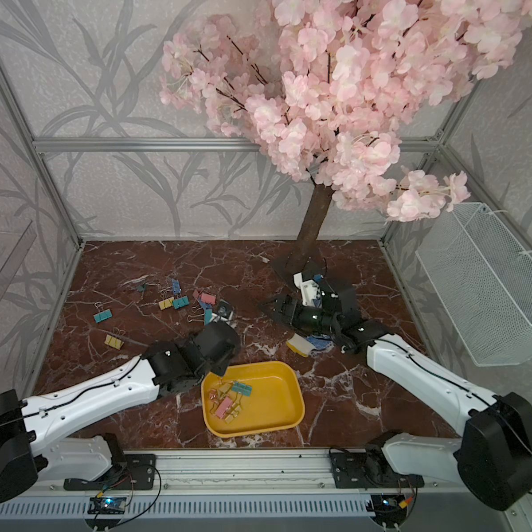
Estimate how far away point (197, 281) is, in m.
1.12
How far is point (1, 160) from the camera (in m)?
0.86
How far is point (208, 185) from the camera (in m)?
1.10
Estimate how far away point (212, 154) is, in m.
1.02
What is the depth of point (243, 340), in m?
0.97
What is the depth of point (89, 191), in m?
1.11
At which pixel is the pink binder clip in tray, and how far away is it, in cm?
(222, 409), 80.1 cm
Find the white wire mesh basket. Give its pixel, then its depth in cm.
(515, 316), 60.2 cm
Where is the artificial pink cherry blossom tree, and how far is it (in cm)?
(317, 92), 48.1 cm
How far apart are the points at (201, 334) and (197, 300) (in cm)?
46.2
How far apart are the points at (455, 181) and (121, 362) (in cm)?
86.5
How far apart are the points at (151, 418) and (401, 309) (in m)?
0.82
